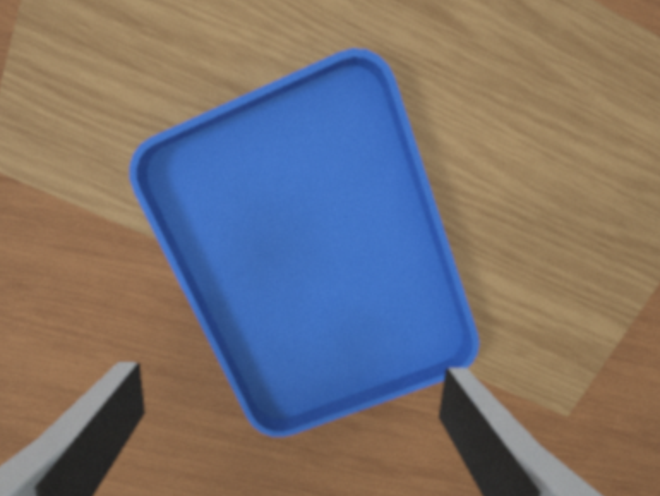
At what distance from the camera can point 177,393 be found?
0.278m

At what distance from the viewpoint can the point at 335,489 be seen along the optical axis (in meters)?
0.301

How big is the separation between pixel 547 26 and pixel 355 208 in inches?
6.55

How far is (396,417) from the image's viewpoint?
29.4cm

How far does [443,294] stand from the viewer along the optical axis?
27.5 cm

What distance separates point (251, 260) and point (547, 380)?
252mm

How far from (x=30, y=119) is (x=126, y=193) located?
78 mm

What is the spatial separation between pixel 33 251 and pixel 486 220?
332 millimetres

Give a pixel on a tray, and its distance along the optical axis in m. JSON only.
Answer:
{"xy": [309, 244], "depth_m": 0.262}

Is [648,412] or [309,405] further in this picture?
[648,412]

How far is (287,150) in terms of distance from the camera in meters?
0.251

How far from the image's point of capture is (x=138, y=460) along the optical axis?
0.285 metres

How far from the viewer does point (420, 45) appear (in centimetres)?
25.0

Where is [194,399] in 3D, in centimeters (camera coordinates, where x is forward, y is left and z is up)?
(27.9, 11.0, -12.3)

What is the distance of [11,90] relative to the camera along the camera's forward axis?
0.770 feet

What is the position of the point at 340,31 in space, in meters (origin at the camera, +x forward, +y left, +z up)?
(0.245, -0.006, 0.139)
